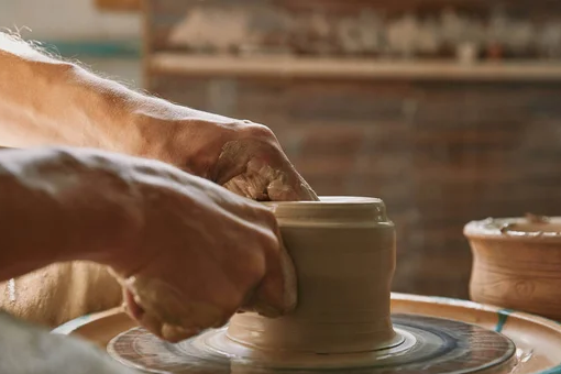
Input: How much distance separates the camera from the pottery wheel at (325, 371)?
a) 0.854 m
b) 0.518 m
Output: a) 0.854 m
